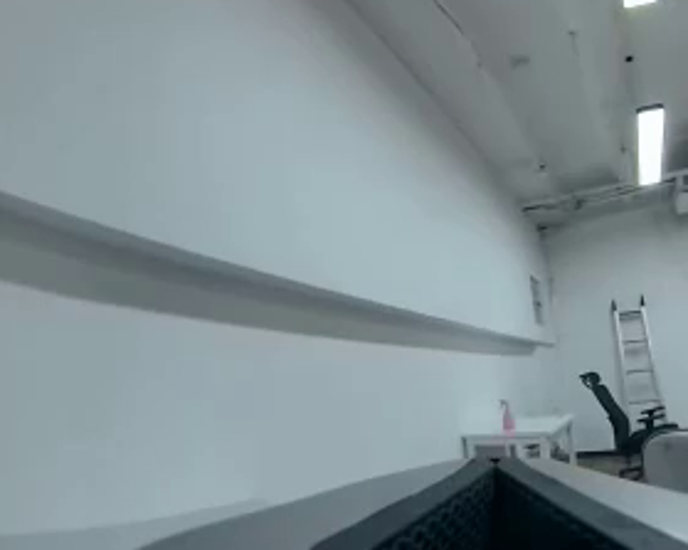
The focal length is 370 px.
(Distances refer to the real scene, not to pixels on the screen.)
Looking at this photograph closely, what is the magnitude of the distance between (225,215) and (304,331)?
598 mm

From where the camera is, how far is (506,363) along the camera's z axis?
3.074 m

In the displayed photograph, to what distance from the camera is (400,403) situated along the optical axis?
6.433ft

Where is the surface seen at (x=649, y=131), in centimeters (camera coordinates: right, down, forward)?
(222.5, -116.6, 207.4)

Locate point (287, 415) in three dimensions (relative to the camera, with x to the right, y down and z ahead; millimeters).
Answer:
(-238, 537, 1465)

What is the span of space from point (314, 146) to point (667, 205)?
443.6 cm

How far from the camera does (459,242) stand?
2.539 metres

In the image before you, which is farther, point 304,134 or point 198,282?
point 304,134

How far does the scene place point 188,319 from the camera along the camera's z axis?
1287mm

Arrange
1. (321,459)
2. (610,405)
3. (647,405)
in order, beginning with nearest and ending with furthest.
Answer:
(321,459), (610,405), (647,405)

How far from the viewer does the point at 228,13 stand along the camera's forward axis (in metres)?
1.347

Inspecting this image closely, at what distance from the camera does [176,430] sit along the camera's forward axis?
1164mm

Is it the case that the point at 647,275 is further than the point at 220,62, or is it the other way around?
the point at 647,275

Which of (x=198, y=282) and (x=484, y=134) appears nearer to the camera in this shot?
(x=198, y=282)

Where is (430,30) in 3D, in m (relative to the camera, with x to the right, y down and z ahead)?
(0.439, -1.555, 2.100)

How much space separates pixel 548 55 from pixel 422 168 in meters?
1.348

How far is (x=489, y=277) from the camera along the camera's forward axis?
2.839 m

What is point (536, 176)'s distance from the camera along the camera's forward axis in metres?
3.453

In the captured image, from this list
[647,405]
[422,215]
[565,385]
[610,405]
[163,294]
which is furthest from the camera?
[565,385]

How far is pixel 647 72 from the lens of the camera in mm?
2115

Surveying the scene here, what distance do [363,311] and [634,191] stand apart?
3680mm

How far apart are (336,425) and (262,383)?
41.4 cm

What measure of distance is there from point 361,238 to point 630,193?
12.156 feet
